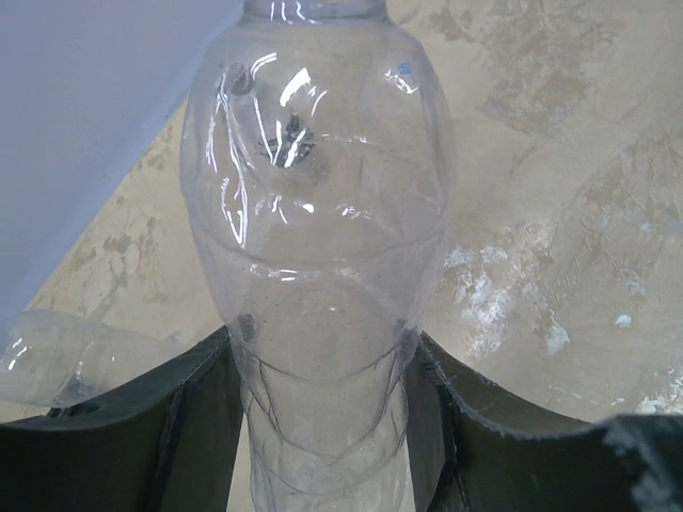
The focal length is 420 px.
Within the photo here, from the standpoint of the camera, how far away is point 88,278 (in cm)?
52.1

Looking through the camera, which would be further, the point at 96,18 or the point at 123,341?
the point at 96,18

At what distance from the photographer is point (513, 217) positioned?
0.355 meters

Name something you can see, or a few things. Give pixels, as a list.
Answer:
- clear bottle (320, 235)

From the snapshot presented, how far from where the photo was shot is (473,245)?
1.174ft

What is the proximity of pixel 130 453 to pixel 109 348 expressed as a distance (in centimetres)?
28.7

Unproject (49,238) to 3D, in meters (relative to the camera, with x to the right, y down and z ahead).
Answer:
(-0.409, -0.029, 0.563)

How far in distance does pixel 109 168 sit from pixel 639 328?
2.103 ft

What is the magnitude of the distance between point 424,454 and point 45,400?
279 mm

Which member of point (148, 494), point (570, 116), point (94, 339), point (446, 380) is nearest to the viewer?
point (148, 494)

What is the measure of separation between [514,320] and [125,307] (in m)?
0.418

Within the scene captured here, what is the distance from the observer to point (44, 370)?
0.265m

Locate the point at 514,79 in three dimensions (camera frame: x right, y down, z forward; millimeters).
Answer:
(164, -177, 407)

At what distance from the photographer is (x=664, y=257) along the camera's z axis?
30.2 cm

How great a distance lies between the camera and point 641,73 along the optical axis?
36.2cm

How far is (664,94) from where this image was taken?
1.141 ft

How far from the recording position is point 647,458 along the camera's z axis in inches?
1.30

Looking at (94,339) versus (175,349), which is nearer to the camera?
(94,339)
